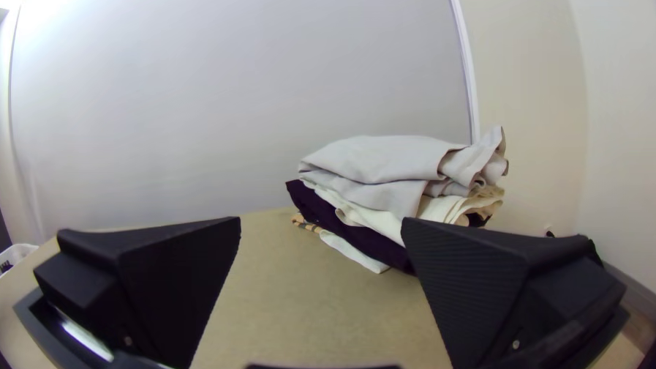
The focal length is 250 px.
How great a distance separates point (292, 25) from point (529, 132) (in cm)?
65.9

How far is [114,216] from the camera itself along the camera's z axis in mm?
609

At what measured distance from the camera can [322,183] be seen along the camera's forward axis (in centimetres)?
41.0

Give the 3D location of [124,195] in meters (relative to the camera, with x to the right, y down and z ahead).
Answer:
(-0.637, 0.055, 0.599)

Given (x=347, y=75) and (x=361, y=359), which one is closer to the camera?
(x=361, y=359)

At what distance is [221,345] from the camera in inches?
8.16

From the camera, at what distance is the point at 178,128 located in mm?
571

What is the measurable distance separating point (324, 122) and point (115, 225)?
0.773m

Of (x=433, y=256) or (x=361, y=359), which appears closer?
(x=433, y=256)

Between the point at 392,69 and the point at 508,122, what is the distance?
0.353m

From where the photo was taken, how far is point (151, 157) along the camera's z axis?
22.91 inches

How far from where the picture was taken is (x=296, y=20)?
532mm

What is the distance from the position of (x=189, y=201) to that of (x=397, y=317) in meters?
0.616

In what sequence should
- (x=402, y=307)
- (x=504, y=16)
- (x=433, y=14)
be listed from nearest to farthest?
(x=402, y=307), (x=504, y=16), (x=433, y=14)

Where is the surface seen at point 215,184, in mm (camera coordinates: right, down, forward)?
(-300, 4, 624)

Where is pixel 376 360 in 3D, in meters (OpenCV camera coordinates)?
(0.042, 0.156, 0.178)

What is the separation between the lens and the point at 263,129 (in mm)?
602

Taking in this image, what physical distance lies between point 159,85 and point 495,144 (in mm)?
745

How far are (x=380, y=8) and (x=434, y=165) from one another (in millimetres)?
554

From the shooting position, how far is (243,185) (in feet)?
2.079

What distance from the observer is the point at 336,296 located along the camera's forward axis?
273 millimetres

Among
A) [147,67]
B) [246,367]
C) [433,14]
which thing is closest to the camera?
[246,367]

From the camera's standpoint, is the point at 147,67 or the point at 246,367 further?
the point at 147,67
